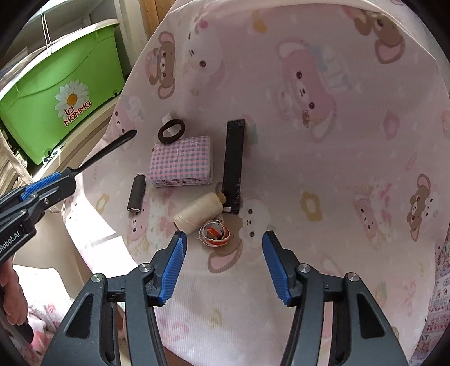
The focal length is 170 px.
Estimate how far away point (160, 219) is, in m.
0.177
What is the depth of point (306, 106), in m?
0.126
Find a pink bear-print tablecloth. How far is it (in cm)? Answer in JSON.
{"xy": [323, 169], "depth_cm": 15.7}
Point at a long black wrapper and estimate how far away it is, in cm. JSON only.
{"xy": [233, 166], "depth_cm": 17.6}
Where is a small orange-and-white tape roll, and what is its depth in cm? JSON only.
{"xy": [215, 234], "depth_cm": 15.3}
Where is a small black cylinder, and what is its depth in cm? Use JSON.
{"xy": [136, 196], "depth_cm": 18.7}
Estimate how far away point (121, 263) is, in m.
0.147
